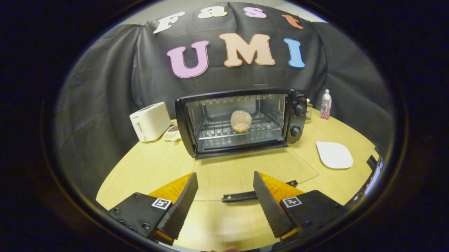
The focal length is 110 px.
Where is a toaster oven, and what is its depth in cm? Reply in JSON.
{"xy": [275, 105], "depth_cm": 33.6}
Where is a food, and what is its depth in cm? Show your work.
Location: (240, 117)
Edge pixels: (230, 119), (250, 124)
Apparent span = sqrt((250 - 230)**2 + (124 - 119)**2) = 21 px
True span ~ 5.5 cm
Distance from the camera = focal length * true span / apparent span = 110 * 5.5 / 21 = 28.8 cm
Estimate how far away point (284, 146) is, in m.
0.30
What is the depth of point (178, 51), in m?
0.55
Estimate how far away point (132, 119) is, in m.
0.40
